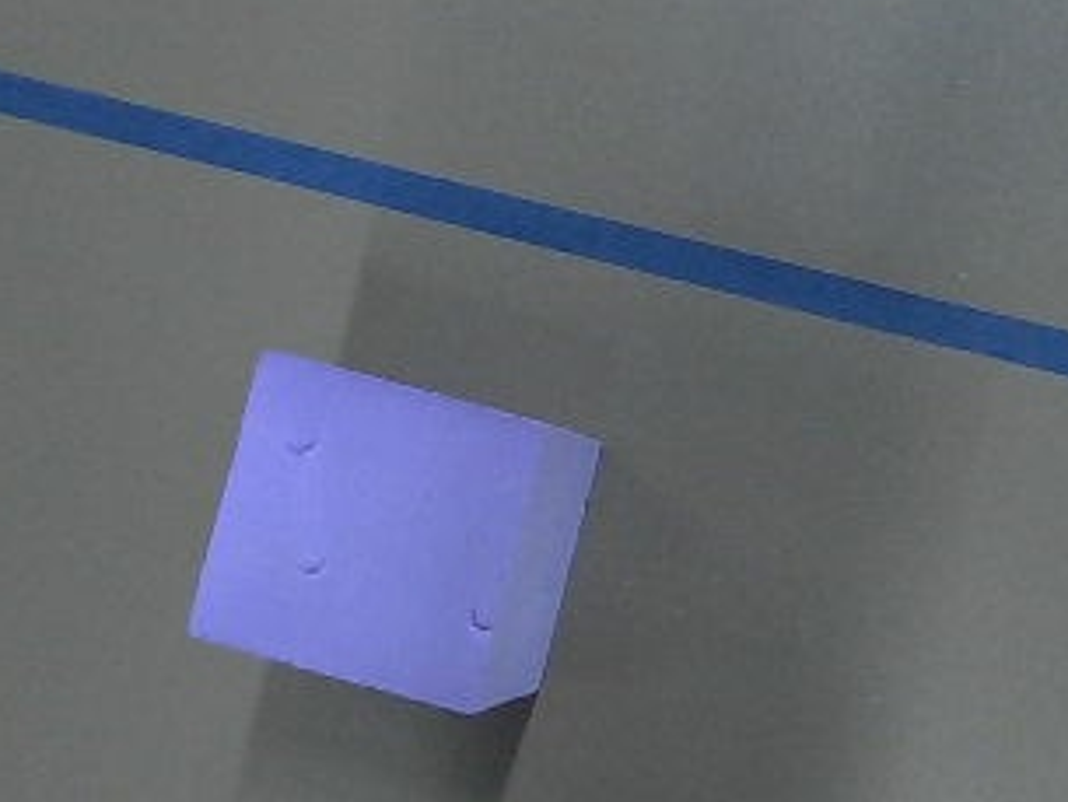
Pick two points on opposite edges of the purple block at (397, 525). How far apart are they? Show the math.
Actual span ≈ 5.9 cm
Opposite edges: (357, 680), (433, 393)
Apparent span = √((433 - 357)² + (680 - 393)²) = 297 px
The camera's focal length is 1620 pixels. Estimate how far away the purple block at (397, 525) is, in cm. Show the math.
Depth = focal length · actual span / apparent span = 1620 · 5.9 / 297 = 32.2 cm
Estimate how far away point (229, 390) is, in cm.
39.0
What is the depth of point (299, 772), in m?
0.388
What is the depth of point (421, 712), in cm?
38.5
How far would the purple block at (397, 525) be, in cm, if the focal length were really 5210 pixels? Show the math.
Depth = focal length · actual span / apparent span = 5210 · 5.9 / 297 = 103.5 cm
